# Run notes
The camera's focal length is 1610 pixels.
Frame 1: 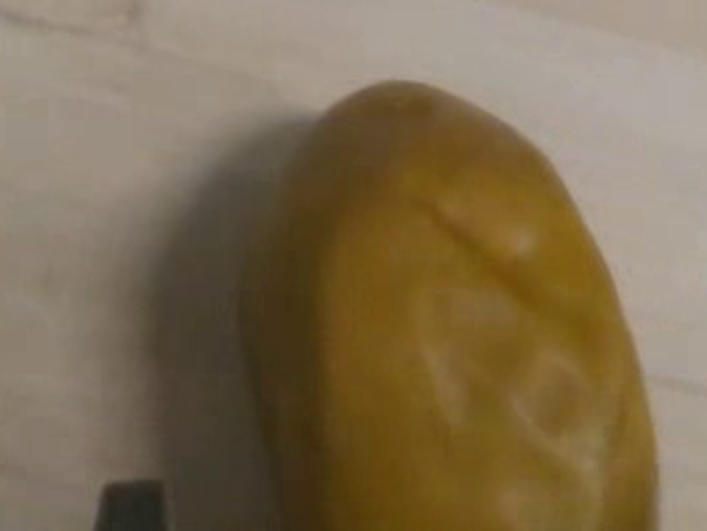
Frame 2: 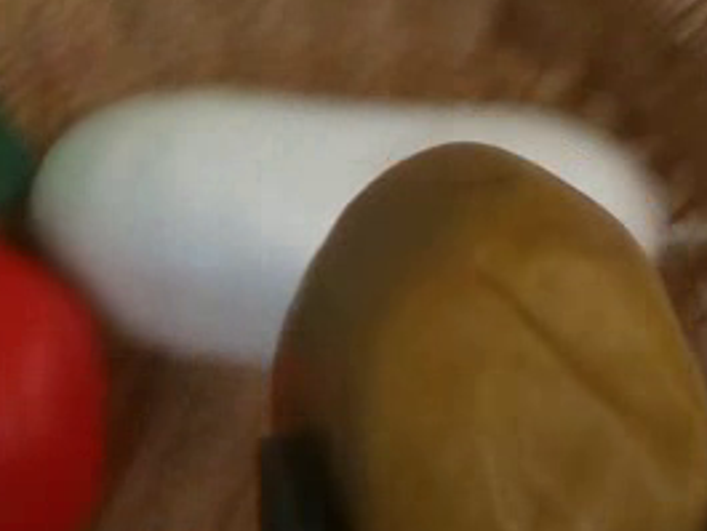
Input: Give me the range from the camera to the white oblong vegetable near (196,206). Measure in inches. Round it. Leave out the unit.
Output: 12
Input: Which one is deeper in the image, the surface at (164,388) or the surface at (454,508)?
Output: surface at (164,388)
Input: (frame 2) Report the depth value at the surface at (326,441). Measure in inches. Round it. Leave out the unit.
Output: 7
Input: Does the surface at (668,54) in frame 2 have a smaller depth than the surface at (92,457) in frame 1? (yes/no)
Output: no
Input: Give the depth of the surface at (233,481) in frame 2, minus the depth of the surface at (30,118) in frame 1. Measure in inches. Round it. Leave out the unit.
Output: 3
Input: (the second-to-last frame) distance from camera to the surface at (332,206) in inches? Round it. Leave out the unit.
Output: 8
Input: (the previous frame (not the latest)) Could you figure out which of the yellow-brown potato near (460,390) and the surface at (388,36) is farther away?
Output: surface at (388,36)
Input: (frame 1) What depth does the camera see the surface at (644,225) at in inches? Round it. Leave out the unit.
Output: 11
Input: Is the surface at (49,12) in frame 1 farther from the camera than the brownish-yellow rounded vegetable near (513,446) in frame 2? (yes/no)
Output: yes
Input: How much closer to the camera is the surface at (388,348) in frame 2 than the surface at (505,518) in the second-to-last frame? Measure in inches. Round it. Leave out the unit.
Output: 1
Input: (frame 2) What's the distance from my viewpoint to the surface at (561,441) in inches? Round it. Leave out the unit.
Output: 6
